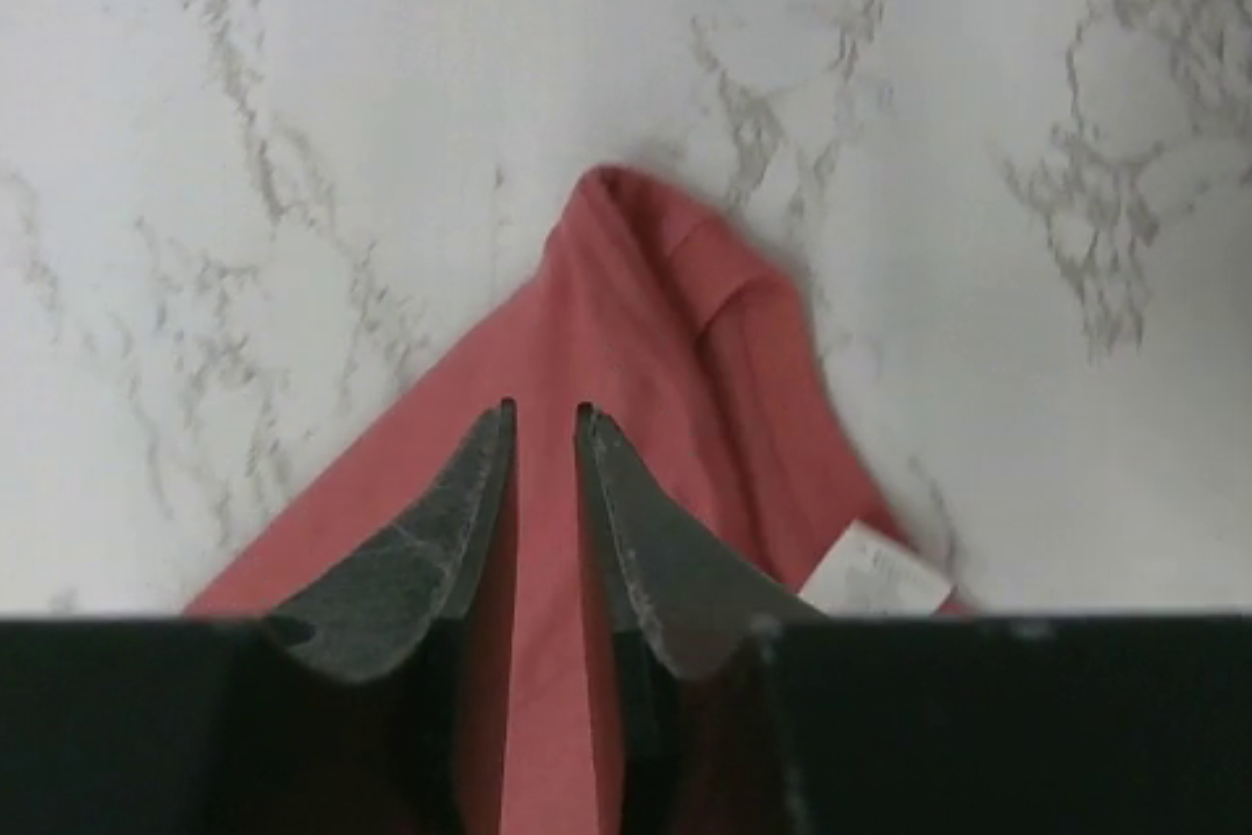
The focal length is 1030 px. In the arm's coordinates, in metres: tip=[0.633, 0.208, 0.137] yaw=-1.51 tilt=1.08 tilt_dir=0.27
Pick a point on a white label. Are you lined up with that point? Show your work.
White label: pixel (877, 571)
Going straight down, the gripper lands at: (707, 448)
Gap right in the picture ≈ 0.036 m
Gap up in the picture ≈ -0.028 m
Picture right, in the arm's axes = (cos(yaw), sin(yaw)) = (cos(-1.51), sin(-1.51)) = (0.061, -0.998)
Picture up, in the arm's axes = (-sin(yaw), cos(yaw)) = (0.998, 0.061)
Move = gap right × picture right + gap up × picture up = 0.036 × (0.061, -0.998) + (-0.028) × (0.998, 0.061) = (-0.026, -0.038) m
Target = tip + move = (0.633, 0.208) + (-0.026, -0.038) = (0.607, 0.170) m
Length of the move = √((-0.026)² + (-0.038)²) = 0.046 m
Lined up (within 0.02 m)? 0.046 ≥ 0.02, so no
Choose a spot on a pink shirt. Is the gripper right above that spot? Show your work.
Pink shirt: pixel (720, 342)
Going straight down, the gripper lands at: (707, 448)
Gap right in the picture ≈ 0.003 m
Gap up in the picture ≈ 0.026 m
Picture right, in the arm's axes = (cos(yaw), sin(yaw)) = (cos(-1.51), sin(-1.51)) = (0.061, -0.998)
Picture up, in the arm's axes = (-sin(yaw), cos(yaw)) = (0.998, 0.061)
Move = gap right × picture right + gap up × picture up = 0.003 × (0.061, -0.998) + 0.026 × (0.998, 0.061) = (0.026, -0.001) m
Target = tip + move = (0.633, 0.208) + (0.026, -0.001) = (0.659, 0.207) m
Length of the move = √(0.026² + (-0.001)²) = 0.026 m
Lined up (within 0.02 m)? 0.026 ≥ 0.02, so no
